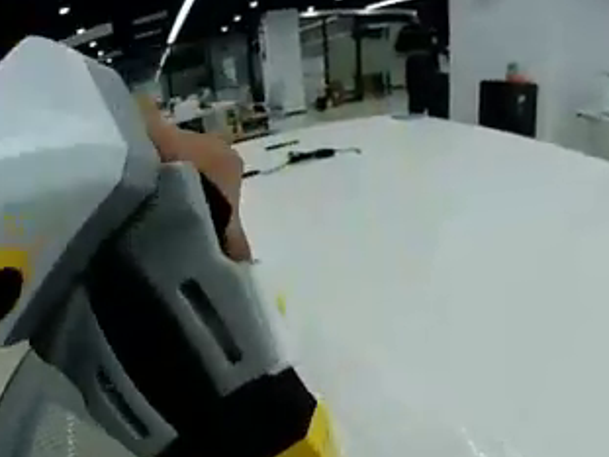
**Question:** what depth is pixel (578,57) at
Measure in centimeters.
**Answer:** 206.7

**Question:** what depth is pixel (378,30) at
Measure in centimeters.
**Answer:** 582.1

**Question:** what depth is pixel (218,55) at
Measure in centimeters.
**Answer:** 608.1

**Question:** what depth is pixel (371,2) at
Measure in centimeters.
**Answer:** 567.1

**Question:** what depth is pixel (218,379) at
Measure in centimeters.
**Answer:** 12.0

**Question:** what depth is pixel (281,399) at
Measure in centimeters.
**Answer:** 12.2

